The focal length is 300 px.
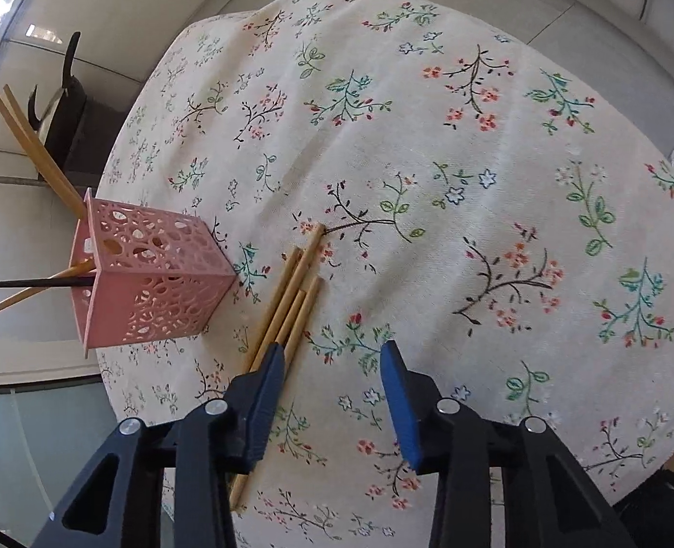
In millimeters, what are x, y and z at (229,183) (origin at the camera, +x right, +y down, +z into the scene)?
(-80, -68, 205)

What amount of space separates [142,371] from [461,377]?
31.7 centimetres

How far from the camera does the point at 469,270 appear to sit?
129 mm

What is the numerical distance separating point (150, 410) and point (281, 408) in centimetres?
20.8

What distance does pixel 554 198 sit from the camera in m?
0.11

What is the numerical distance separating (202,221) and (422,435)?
21.2 centimetres

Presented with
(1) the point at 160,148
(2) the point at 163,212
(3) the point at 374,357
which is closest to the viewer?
(3) the point at 374,357

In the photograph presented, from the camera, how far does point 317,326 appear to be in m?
0.17

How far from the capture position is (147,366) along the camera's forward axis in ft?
0.86

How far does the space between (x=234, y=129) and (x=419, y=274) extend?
0.593 feet

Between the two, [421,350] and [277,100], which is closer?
[421,350]

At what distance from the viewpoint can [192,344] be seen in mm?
223

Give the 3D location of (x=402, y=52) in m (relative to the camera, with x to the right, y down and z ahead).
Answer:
(0.041, -0.138, 0.145)

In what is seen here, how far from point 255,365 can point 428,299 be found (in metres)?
0.12

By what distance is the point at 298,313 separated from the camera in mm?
169

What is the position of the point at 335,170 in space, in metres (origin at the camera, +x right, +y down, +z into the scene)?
(-0.001, -0.059, 0.164)

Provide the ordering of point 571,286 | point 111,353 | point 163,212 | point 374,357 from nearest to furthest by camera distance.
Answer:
point 571,286, point 374,357, point 163,212, point 111,353

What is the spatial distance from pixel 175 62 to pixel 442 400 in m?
0.43

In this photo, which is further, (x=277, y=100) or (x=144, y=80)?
(x=144, y=80)

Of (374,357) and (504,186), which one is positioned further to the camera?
(374,357)

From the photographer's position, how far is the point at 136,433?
6.0 cm

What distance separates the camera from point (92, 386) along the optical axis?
1.215ft

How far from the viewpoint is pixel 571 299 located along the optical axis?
0.10 meters
